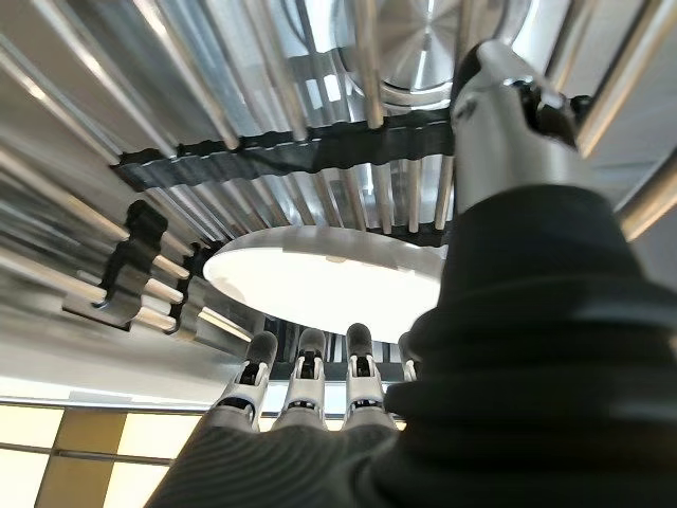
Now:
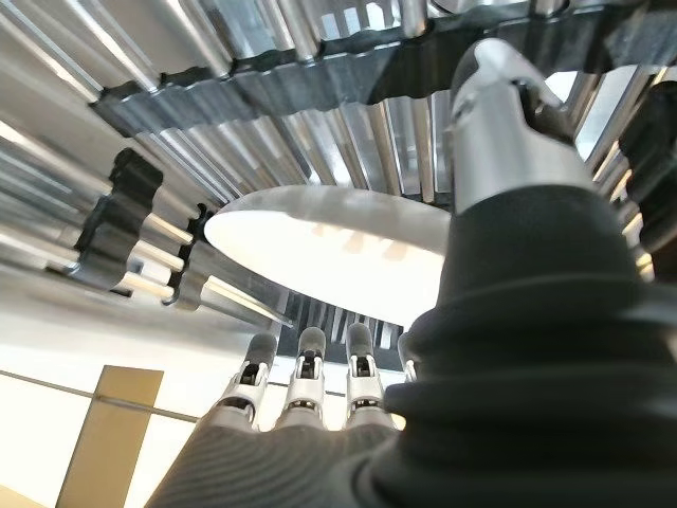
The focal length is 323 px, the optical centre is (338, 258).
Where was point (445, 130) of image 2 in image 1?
[399, 184]
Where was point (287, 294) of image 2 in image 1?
[263, 321]
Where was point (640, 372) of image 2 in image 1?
on the gripper
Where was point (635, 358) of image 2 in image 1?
on the gripper
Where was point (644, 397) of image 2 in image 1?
on the gripper
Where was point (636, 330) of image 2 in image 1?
on the gripper
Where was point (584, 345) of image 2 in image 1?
on the gripper
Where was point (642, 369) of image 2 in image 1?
on the gripper
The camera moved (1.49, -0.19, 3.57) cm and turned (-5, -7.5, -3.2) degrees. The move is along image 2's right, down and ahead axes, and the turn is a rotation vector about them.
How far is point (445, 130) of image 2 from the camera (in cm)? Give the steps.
In image 1: (399, 184)
Lens distortion: small
With the camera's turn undone = (399, 184) rotated by (5, 7.5, 3.2) degrees = (451, 155)
Disparity in y = 155 - 130 = 25 px
Pixels from centre = 155 - 258 = -103 px
Depth = (focal length * move down - pixels from centre * move ahead) / disparity = (323 * (-0.19) - (-103) * 3.57) / 25 = (-61.37 - (-367.71)) / 25 = 306.34 / 25 = 12.3 cm
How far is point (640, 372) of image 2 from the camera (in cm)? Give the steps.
In image 1: it moves with the camera, so can't triangulate
Depth ≈ 4.1 cm
